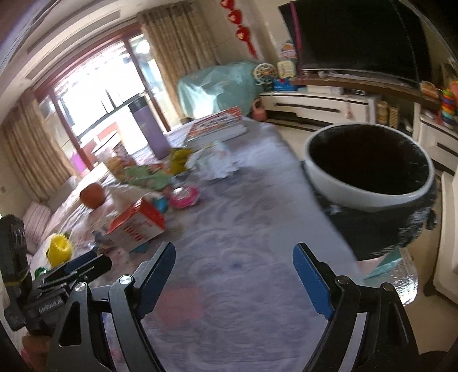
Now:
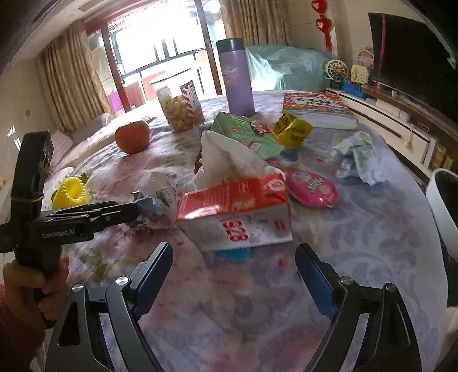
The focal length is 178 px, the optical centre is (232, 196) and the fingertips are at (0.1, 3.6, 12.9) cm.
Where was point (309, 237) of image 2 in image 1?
[180, 228]
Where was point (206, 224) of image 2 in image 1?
[118, 234]
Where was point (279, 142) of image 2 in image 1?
[169, 172]
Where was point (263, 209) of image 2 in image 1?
[129, 220]
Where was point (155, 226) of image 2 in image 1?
[107, 247]
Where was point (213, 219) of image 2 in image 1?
[120, 232]
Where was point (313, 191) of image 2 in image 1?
[181, 198]
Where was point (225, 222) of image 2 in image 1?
[128, 232]
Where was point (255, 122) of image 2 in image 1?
[151, 165]
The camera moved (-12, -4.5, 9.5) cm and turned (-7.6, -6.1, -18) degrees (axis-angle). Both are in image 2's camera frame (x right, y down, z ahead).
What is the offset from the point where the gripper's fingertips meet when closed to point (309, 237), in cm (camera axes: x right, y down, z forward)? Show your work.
Same point in image 1: (180, 228)
Lens distortion: too large to triangulate
Depth by eye ≈ 14.1 cm
Right of the camera ≈ 6.7 cm
Down from the camera ≈ 3.5 cm
Offset = (right, down, depth) - fingertips = (6.7, 3.5, 14.1) - (0.1, 3.6, 12.9) = (6.6, -0.1, 1.2) cm
Would closing now pinch that exact spot? no
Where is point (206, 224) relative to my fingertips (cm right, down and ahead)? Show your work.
Same point in image 1: (118, 234)
Lens distortion: too large to triangulate
Depth by eye ≈ 12.6 cm
Right of the camera = (x - centre x) · depth / focal length = (206 - 232) · 12.6 / 178 = -1.8 cm
Down from the camera = (y - centre y) · depth / focal length = (224 - 196) · 12.6 / 178 = 2.0 cm
Offset = (right, down, depth) - fingertips = (-1.8, 2.0, 12.6) - (0.1, 3.6, 12.9) = (-1.9, -1.6, -0.3) cm
Would closing now pinch that exact spot? maybe
